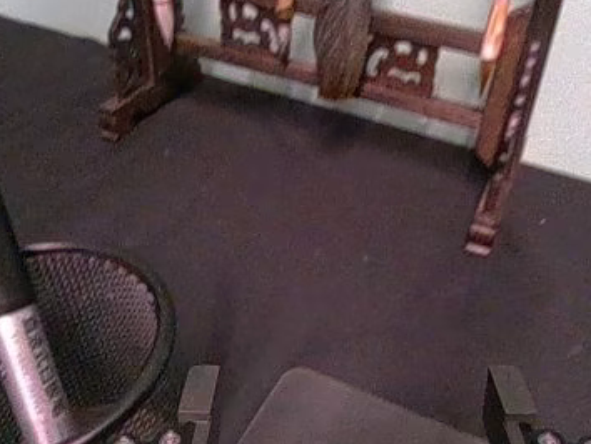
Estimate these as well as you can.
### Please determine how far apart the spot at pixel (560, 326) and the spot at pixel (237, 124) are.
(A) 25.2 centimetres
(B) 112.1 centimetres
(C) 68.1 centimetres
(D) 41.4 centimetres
(A) 25.2 centimetres

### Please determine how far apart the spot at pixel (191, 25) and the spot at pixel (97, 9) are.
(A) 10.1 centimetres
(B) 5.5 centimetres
(A) 10.1 centimetres

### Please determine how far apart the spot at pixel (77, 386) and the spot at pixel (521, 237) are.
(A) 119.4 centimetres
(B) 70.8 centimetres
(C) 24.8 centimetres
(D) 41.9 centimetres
(C) 24.8 centimetres

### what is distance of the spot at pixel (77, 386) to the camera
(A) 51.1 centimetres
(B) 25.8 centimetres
(B) 25.8 centimetres

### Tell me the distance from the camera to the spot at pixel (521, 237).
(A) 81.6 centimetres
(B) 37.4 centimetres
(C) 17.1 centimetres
(B) 37.4 centimetres

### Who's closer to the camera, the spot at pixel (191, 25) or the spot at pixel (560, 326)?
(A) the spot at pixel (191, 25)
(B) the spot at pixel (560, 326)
(B) the spot at pixel (560, 326)

